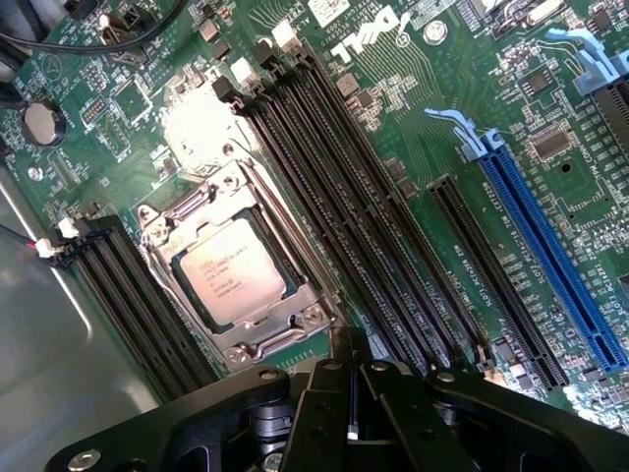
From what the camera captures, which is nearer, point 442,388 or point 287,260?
point 442,388

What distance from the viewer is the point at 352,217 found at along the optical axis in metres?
0.156

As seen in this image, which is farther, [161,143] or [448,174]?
[161,143]

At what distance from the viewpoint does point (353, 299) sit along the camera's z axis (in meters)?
0.167

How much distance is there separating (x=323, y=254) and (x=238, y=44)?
9.4cm

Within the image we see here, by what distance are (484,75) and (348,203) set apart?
6.7cm

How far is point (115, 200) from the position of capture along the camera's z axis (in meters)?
0.193

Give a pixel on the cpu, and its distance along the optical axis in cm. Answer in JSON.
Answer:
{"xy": [231, 273], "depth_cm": 17.3}

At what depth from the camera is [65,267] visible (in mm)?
203

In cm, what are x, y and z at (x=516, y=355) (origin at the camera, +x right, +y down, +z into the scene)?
(8.1, 4.6, 15.3)

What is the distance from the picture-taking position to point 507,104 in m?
0.136

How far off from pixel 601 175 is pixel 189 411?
15.0 centimetres

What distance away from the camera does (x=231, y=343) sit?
18.3 centimetres

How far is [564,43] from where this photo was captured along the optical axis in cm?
12.8

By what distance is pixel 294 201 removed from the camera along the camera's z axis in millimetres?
164

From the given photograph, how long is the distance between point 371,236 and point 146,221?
0.361 feet

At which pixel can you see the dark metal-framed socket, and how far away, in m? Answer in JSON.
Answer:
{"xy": [157, 227], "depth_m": 0.182}

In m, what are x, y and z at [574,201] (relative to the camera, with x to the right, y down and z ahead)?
(0.093, -0.014, 0.137)

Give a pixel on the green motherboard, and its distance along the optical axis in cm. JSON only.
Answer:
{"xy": [413, 147], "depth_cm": 14.8}

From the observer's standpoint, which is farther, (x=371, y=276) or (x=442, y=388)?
(x=371, y=276)
